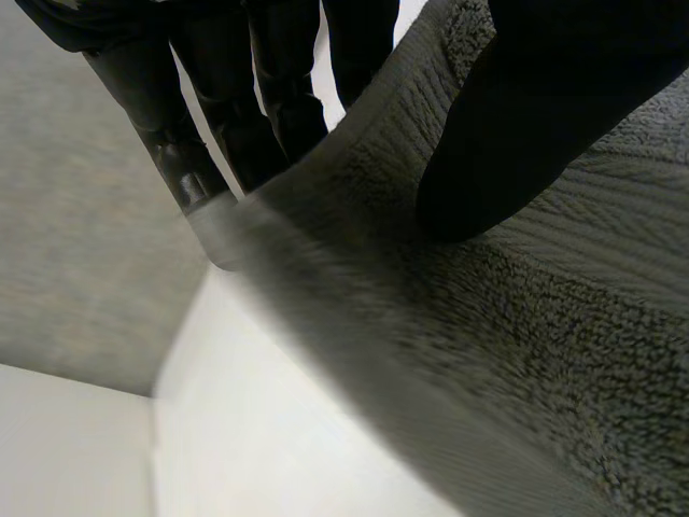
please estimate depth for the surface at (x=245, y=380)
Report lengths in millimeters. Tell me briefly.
Depth: 396 mm.
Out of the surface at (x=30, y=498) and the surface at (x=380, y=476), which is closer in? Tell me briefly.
The surface at (x=380, y=476), by the look of it.
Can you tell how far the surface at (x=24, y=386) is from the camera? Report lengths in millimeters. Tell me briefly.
The depth is 558 mm.
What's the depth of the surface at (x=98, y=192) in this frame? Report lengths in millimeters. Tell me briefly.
About 594 mm.
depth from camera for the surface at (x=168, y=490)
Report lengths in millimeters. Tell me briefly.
Around 444 mm.
